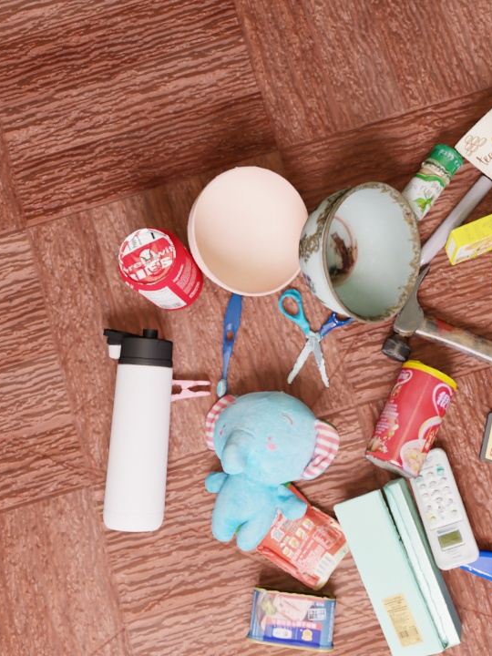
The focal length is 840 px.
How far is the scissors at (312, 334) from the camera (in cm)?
100.9
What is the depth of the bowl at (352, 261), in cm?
97.0
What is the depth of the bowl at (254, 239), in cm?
98.8
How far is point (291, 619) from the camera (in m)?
0.92
